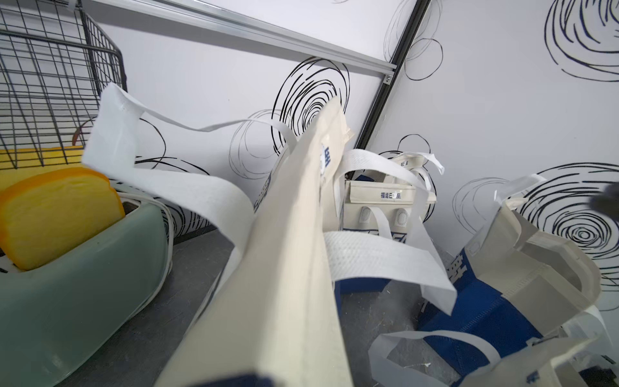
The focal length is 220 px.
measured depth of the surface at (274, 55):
18.3 inches.
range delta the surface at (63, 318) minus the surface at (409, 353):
-7.6 inches.
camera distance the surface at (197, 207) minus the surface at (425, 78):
-25.3 inches.
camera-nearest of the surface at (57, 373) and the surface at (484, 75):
The surface at (57, 373).
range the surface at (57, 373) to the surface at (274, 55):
22.8 inches.
